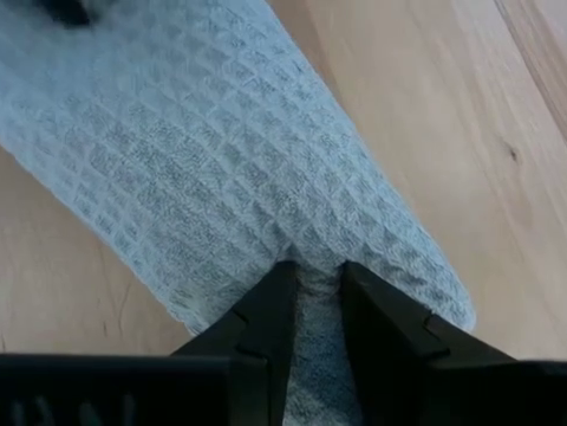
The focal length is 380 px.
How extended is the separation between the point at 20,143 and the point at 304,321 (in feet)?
0.29

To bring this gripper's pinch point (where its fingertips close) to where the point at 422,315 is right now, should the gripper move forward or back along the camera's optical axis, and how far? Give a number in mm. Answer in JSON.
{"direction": "back", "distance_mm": 37}

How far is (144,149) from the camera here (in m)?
0.10

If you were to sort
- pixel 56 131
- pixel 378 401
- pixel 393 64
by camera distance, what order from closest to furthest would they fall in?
pixel 378 401
pixel 56 131
pixel 393 64

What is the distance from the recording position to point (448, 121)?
5.35 inches

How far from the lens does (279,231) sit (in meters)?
0.10

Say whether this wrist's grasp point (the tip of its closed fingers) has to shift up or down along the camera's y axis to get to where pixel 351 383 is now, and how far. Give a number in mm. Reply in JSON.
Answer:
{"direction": "down", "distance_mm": 23}

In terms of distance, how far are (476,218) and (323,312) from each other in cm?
6.8

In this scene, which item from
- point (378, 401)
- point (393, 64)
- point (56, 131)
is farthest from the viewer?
point (393, 64)

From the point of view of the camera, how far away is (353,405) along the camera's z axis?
0.314ft

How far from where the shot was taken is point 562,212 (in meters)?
0.14

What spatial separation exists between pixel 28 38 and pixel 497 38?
161mm

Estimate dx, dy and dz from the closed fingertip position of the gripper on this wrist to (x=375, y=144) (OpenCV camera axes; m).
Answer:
(0.020, -0.043, 0.018)

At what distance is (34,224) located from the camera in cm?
10.0

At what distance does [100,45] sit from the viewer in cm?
10.2

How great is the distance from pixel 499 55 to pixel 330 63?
0.233ft

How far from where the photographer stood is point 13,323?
0.09m

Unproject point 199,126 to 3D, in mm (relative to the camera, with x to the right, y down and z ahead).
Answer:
(-22, -23, 100)

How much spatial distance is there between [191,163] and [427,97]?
8.8cm

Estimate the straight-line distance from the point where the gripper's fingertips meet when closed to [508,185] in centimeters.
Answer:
8.0

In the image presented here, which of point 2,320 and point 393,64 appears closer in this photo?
point 2,320

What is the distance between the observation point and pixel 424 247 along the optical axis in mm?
104

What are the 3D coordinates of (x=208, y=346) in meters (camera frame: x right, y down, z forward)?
(-0.012, 0.022, 0.062)

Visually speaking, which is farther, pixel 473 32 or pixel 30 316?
pixel 473 32

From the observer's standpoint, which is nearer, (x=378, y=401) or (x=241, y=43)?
(x=378, y=401)

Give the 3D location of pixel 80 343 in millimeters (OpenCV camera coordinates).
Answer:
(-52, 33, 97)

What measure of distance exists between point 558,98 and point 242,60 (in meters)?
0.13
